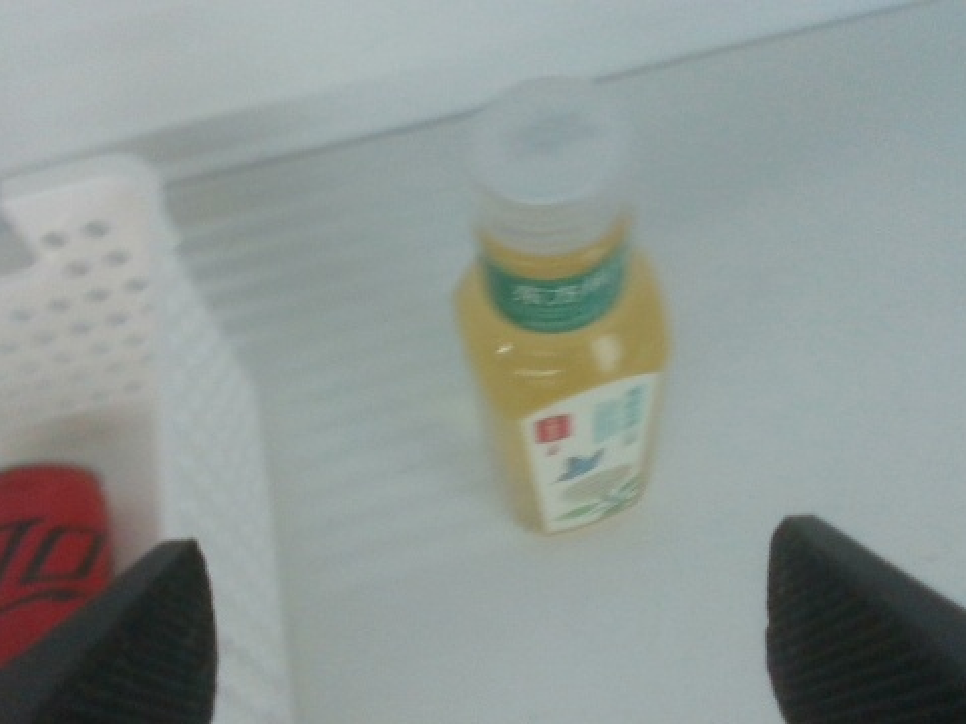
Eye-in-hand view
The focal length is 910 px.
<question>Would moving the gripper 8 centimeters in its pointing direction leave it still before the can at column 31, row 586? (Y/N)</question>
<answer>Y</answer>
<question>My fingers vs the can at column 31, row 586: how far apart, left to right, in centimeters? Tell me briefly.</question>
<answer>That's 16.1 centimeters to the left.</answer>
